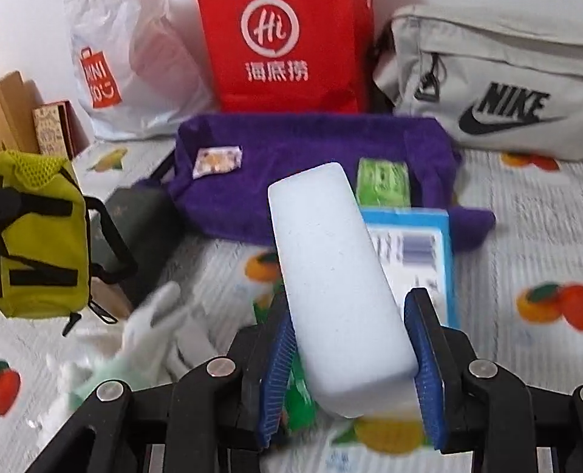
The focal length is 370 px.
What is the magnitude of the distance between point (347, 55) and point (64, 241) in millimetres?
392

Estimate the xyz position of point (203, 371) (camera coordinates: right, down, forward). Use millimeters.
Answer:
(-21, 31, 82)

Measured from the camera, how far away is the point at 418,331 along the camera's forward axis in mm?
95

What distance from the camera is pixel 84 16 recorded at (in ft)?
1.385

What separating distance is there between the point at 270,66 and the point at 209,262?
11.33 inches

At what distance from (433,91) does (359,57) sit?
11.0 cm

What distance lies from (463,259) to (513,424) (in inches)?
11.26

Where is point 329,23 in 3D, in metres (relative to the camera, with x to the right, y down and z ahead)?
(0.040, -0.264, 0.411)

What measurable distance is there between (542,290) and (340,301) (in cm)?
26.7

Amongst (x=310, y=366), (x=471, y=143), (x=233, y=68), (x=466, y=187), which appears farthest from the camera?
(x=233, y=68)

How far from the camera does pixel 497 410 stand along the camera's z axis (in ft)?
0.199

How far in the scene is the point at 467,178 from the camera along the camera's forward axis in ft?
1.314

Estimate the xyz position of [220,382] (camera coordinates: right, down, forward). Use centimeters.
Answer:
(-1.7, 3.3, 7.9)

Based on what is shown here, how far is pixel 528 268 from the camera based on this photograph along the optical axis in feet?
0.963

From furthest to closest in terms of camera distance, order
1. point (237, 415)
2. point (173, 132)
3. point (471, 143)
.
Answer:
point (173, 132) > point (471, 143) > point (237, 415)

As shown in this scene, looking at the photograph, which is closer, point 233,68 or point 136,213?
point 136,213

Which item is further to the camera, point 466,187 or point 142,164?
point 142,164

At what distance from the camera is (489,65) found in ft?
1.204

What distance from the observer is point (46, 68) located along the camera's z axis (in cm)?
76.9

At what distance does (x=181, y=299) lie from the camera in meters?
0.338

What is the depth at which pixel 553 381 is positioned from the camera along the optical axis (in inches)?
8.40

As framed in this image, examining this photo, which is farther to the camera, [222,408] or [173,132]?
[173,132]

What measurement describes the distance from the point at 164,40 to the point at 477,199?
0.490 m
